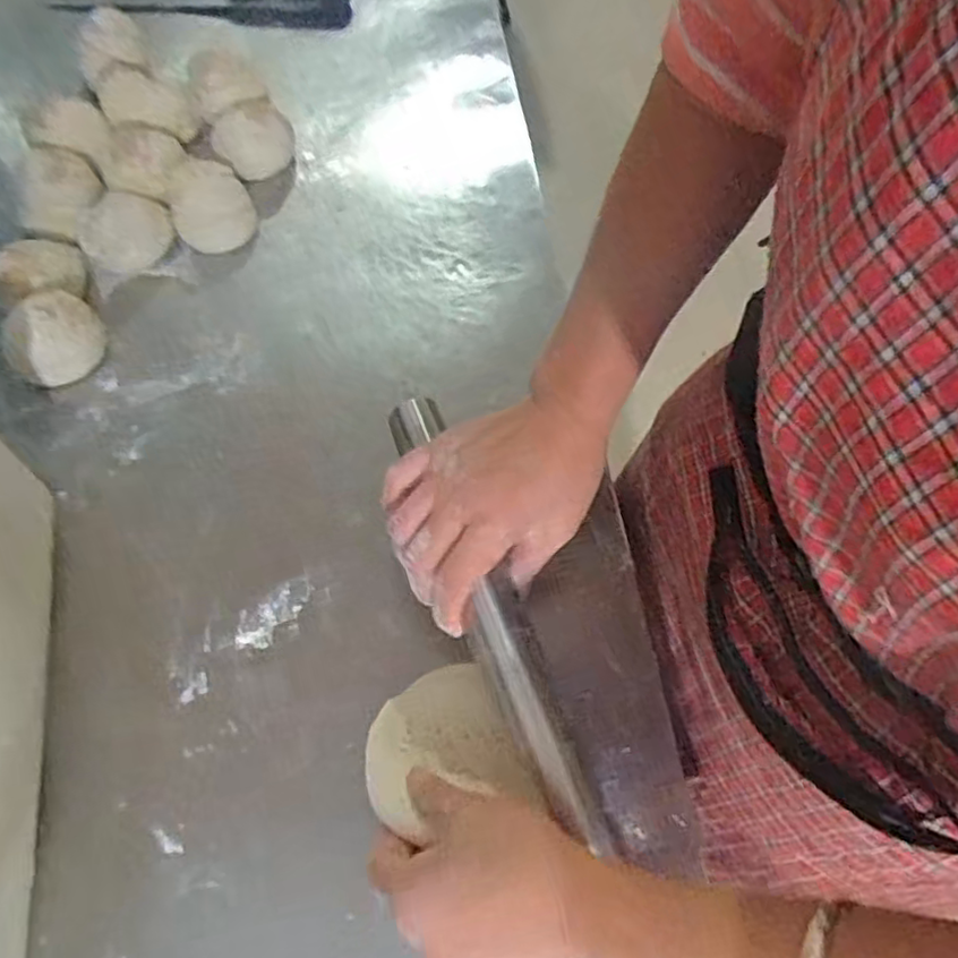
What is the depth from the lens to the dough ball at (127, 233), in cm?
54.7
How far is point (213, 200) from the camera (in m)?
0.530
